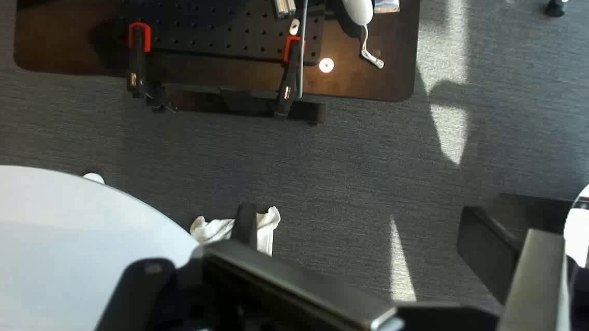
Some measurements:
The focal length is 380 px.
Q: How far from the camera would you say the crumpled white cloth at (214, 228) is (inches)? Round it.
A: 53 inches
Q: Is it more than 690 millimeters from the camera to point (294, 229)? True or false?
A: true
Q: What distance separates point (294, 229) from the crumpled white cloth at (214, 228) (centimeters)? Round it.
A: 29 centimeters
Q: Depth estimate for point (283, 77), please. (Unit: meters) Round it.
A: 0.57 meters
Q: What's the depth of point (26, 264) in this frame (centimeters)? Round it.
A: 66 centimeters
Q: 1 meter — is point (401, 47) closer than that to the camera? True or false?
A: true
